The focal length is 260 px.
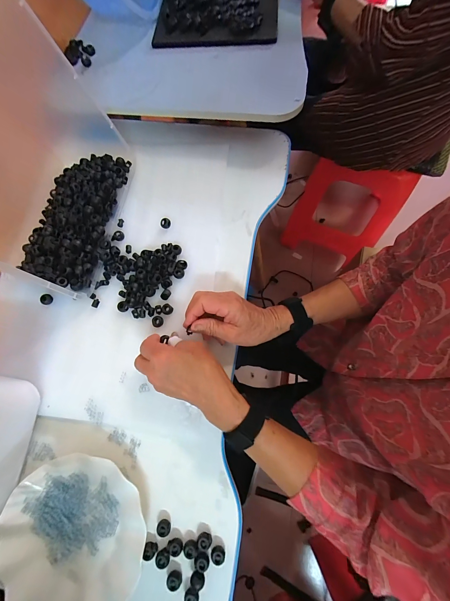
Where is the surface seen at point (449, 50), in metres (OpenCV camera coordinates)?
(0.383, -0.427, 0.436)

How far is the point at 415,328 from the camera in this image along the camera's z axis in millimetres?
284

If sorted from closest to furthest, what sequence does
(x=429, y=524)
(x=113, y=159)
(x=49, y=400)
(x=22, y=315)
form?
(x=429, y=524), (x=49, y=400), (x=22, y=315), (x=113, y=159)

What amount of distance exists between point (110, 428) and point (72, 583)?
0.176 m

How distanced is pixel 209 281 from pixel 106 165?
0.299 metres

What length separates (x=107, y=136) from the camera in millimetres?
453

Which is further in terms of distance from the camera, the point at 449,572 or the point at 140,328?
the point at 140,328

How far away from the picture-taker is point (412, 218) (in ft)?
4.832

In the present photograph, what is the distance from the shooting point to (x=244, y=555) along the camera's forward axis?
0.840 m

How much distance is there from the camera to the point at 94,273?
43.0cm

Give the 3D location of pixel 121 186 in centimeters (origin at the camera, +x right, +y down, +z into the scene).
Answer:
(-19.1, -21.1, 47.3)

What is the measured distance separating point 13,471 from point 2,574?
0.364 ft

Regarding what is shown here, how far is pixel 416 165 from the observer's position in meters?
0.649

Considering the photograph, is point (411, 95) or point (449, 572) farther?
point (411, 95)

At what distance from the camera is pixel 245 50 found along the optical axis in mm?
512

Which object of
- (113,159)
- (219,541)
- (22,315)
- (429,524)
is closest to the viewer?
(429,524)

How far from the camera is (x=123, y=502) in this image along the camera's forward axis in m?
0.338

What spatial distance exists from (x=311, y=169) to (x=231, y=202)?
0.957 metres

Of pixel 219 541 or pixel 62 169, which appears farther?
pixel 62 169

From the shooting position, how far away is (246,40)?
1.663 ft

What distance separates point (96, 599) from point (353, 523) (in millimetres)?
325

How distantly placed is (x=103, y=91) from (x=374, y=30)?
539 millimetres

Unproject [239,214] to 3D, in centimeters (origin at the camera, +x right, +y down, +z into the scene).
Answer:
(2.6, -15.7, 47.0)
